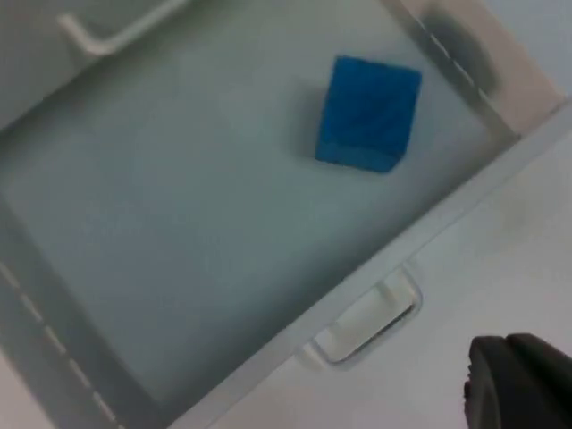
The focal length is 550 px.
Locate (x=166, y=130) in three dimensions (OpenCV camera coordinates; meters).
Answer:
(-0.084, -0.064, 0.375)

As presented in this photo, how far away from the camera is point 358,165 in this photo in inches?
13.55

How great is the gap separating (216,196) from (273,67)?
0.331 ft

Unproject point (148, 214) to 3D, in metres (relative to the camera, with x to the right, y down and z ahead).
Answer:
(-0.094, -0.006, 0.365)

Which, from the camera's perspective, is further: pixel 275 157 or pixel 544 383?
pixel 275 157

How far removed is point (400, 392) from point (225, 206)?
0.521ft

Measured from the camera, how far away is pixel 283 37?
38.7cm

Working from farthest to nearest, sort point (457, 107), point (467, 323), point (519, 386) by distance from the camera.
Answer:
point (457, 107), point (467, 323), point (519, 386)

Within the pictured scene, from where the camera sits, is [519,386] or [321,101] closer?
[519,386]

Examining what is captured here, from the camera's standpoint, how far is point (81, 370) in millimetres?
343

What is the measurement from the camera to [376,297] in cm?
33.5

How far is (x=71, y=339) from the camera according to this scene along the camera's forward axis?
34.9cm

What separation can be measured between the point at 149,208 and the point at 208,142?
0.196 feet

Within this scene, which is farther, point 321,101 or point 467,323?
point 321,101

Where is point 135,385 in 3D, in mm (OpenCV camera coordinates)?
(-94, 98, 336)

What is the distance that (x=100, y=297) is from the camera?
1.161 feet

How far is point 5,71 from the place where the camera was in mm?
249

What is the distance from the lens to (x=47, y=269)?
361mm

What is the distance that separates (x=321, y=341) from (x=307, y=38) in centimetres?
21.0

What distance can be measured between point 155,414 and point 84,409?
0.046 meters

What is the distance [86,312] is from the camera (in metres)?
0.352

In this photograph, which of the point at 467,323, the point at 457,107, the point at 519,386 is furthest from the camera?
the point at 457,107

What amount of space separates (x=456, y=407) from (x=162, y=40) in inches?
11.64
